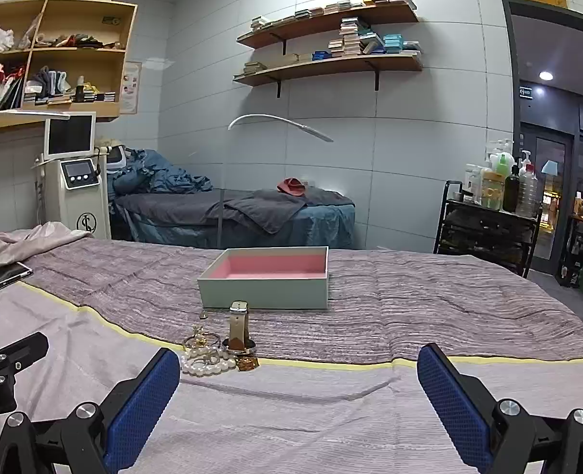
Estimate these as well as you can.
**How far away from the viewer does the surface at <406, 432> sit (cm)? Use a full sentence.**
The surface at <406, 432> has a depth from the camera of 17.9 cm.

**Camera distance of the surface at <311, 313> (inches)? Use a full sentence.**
The surface at <311, 313> has a depth from the camera of 16.1 in.

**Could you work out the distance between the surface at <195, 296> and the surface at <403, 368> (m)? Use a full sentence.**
Measured in 3D, the distance from the surface at <195, 296> to the surface at <403, 368> is 0.358 m.

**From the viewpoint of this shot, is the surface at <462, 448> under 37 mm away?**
No.

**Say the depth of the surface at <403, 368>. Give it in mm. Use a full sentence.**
The camera sees the surface at <403, 368> at a depth of 261 mm.

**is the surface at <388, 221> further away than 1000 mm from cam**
Yes.

